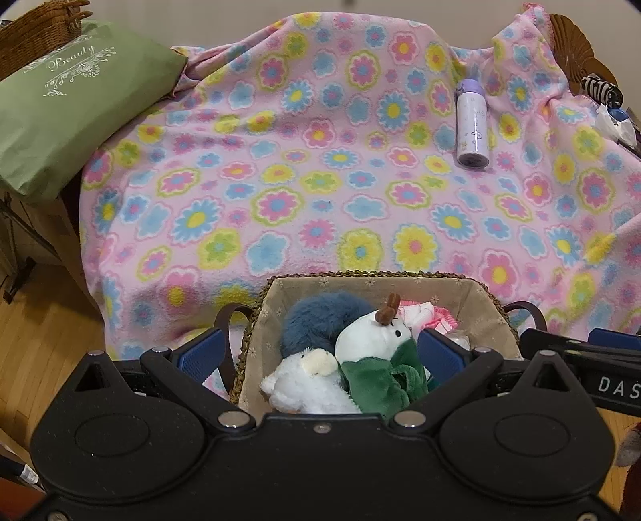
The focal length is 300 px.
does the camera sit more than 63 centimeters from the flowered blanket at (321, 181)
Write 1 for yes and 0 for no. 0
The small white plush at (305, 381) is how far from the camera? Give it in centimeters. 18.6 centimeters
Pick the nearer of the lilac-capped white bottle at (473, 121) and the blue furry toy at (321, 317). the blue furry toy
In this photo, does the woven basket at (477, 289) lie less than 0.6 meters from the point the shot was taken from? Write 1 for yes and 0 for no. 1
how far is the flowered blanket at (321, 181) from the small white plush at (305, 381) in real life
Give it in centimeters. 31.3 centimeters
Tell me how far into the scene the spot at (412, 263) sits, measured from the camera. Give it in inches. 12.4 inches
